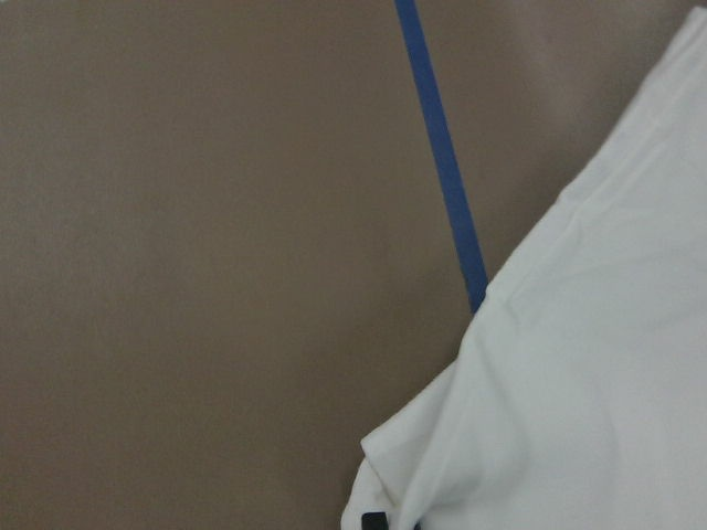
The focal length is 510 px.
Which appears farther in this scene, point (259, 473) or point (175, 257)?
point (175, 257)

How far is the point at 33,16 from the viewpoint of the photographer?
311 millimetres

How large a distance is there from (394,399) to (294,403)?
0.150 feet

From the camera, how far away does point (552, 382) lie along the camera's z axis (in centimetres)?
21.3

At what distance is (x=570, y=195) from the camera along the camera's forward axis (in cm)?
23.1

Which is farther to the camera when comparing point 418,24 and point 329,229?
point 418,24

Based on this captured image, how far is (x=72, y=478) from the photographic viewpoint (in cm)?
24.3

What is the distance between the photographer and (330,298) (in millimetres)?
243

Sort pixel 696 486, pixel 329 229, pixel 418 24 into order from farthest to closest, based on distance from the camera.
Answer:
pixel 418 24
pixel 329 229
pixel 696 486

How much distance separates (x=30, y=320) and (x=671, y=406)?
306 mm

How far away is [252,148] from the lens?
0.901ft

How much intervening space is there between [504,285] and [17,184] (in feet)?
0.89

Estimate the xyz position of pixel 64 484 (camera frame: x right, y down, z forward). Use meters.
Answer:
(-0.137, 0.103, 0.243)

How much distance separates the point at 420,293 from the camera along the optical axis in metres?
0.23

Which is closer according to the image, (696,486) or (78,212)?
(696,486)

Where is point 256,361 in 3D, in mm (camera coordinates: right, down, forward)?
(-46, 44, 242)

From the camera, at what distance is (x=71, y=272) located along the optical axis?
0.27 m

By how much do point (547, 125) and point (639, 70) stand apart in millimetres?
49

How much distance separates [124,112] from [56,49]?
0.209 ft

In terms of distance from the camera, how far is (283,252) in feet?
0.83

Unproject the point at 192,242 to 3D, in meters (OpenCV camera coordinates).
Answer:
(-0.083, -0.013, 0.266)

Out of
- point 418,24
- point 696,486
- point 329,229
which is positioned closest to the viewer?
point 696,486

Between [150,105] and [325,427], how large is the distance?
0.673 feet
